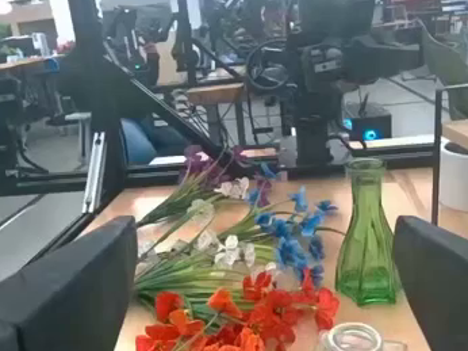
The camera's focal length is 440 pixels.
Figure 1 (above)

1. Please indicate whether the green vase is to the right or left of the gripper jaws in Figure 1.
Right
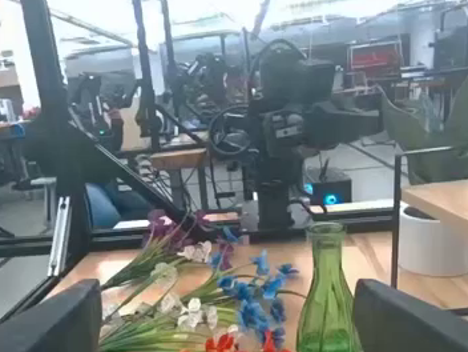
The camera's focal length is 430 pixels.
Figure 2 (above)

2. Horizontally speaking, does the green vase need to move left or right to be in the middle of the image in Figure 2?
Left
